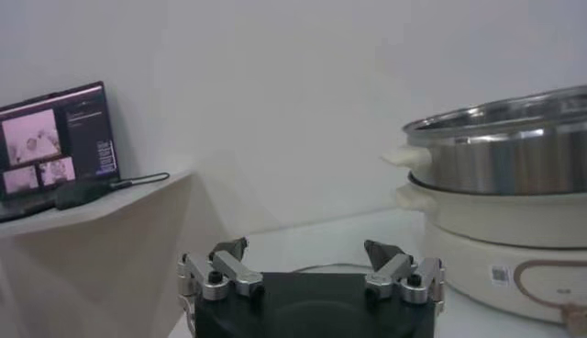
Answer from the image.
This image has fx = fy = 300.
Input: How much farther into the scene does the surface at (156,250) lie than the surface at (346,61)?
Output: 13.8 centimetres
Input: Now find how far the surface at (346,61) is from the surface at (110,127).
Output: 59.6 centimetres
Input: Let me check the distance from the surface at (156,250) to the surface at (83,24).
Output: 60.4 centimetres
Input: Between the surface at (481,316) and the surface at (176,283), what's the distance?
Output: 75.5 centimetres
Input: the depth at the surface at (176,283)?
Output: 84.5 centimetres
Input: For the surface at (110,127) and the surface at (481,316), whose distance to the camera is larger?
Output: The surface at (110,127)
Input: What is the distance between the camera and the surface at (370,43)?
Output: 67.8 centimetres
Input: Looking at this photo, what's the depth of the surface at (83,24)?
Output: 73.9 centimetres
